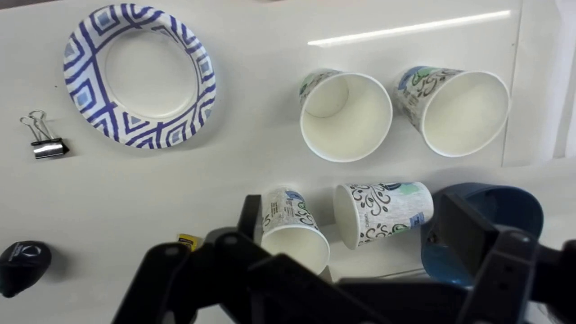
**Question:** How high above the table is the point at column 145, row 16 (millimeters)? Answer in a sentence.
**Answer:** Its height is 36mm.

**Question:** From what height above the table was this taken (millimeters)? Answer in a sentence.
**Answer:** The camera is at 404mm.

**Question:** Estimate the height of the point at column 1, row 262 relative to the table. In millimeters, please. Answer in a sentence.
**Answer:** It's 40mm up.

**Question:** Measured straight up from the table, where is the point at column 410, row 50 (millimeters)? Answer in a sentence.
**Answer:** Its height is 0mm.

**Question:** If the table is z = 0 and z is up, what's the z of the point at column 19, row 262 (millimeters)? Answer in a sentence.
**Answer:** Its height is 45mm.

